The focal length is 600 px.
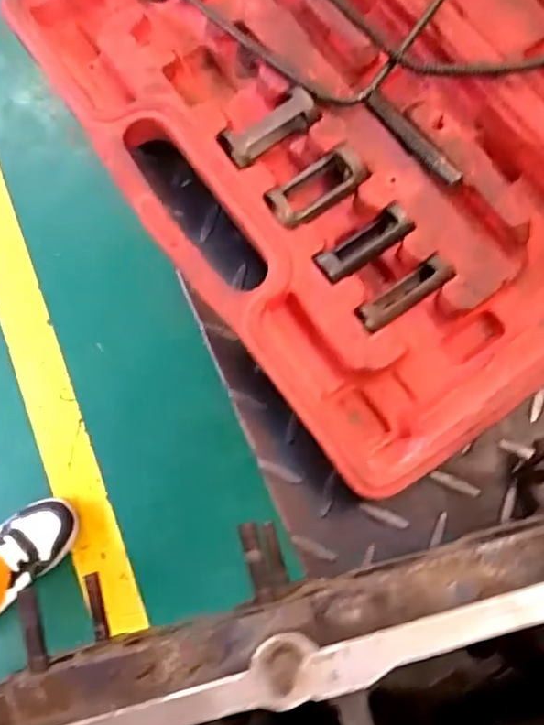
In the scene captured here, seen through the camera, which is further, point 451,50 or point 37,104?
point 37,104

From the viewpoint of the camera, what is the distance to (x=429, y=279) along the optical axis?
11.61 inches

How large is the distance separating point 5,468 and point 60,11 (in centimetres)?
90.6

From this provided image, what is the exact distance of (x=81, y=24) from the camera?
1.197 ft

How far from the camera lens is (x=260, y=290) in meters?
0.292

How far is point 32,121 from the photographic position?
1.200 metres

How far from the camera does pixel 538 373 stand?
0.280m

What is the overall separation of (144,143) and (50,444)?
0.811 metres

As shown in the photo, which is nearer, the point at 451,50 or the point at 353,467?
the point at 353,467

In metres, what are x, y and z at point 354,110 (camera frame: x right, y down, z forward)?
(0.043, -0.129, 0.313)

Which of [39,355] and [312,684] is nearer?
[312,684]

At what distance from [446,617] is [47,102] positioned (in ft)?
4.228

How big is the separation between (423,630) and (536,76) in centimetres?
27.8

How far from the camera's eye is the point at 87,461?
3.407 feet

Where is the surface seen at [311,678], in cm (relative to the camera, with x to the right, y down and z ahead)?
(1.0, 8.1, 15.4)

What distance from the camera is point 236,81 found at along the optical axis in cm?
34.8

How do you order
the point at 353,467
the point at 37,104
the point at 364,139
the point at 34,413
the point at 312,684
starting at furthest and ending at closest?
the point at 37,104, the point at 34,413, the point at 364,139, the point at 353,467, the point at 312,684

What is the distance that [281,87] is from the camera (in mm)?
321

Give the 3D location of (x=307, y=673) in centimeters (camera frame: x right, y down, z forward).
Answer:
(0.9, 8.0, 15.4)

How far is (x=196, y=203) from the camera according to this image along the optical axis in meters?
0.350

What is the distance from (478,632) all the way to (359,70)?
289 mm

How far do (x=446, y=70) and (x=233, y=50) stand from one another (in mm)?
116

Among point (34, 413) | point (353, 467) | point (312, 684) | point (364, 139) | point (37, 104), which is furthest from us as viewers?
point (37, 104)
